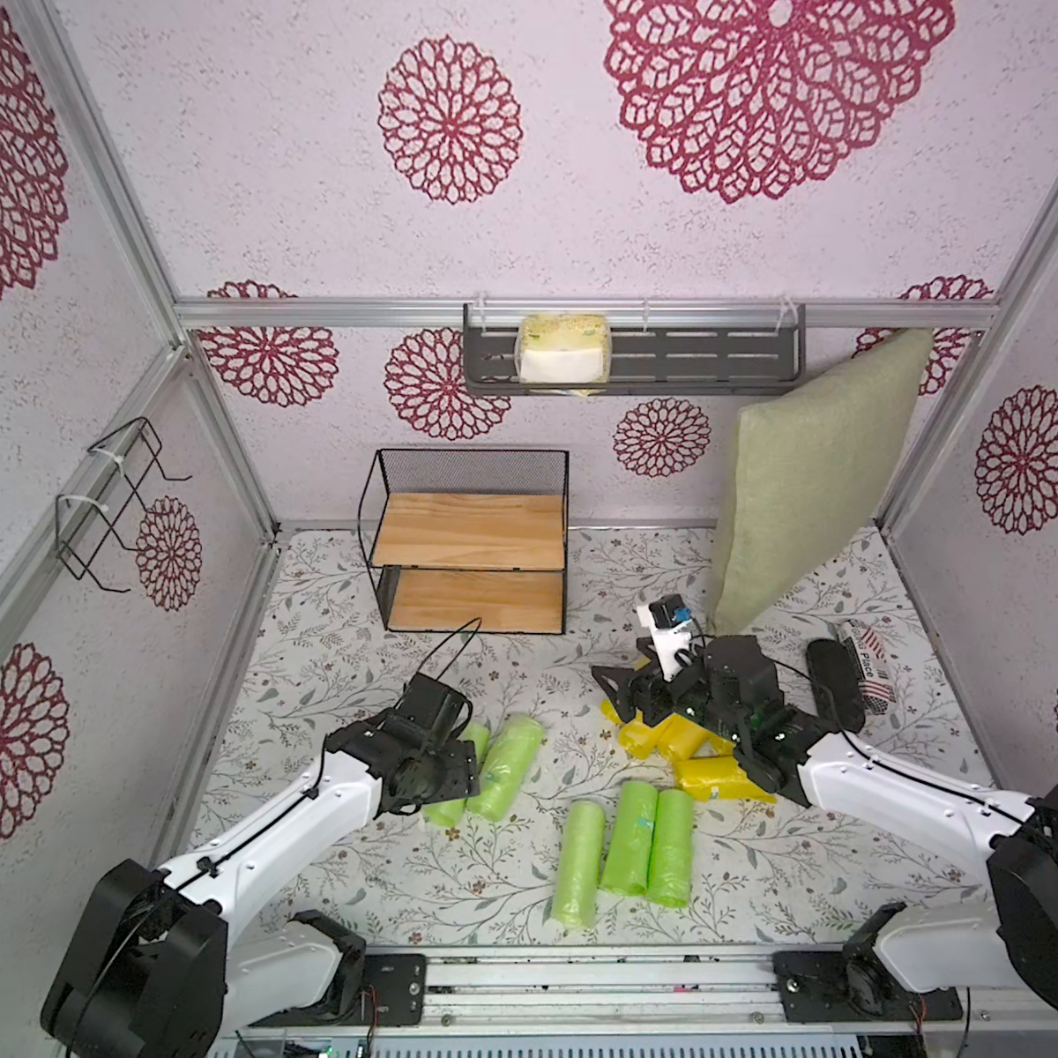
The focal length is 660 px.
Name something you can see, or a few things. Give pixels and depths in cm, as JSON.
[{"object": "green cushion pillow", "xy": [814, 457], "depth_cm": 85.9}, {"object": "black oval object", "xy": [840, 659], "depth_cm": 102.4}]
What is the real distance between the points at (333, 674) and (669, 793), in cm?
54.1
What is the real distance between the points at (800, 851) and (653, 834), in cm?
19.8
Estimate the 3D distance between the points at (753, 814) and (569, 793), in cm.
25.0
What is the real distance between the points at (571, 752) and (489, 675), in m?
0.18
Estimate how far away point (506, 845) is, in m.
0.86
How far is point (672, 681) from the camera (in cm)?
74.0
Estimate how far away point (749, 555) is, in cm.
95.5
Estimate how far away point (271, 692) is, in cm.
101.6
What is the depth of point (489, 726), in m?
0.97
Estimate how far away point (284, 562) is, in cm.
119.8
